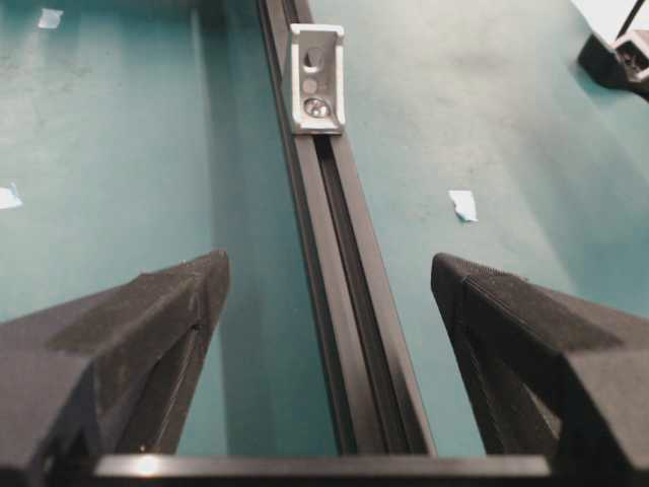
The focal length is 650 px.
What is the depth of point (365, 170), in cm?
27.8
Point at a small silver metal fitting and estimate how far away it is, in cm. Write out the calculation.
Pixel: (314, 95)
Endpoints: (313, 24), (313, 133)
Size in the image = 133 − 24 = 109 px
Physical size ≈ 3.7 cm
Distance from the camera = focal length × physical size / size in the image = 650 × 3.7 / 109 = 22.1 cm
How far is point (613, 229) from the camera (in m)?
0.279
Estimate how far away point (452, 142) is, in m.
0.302
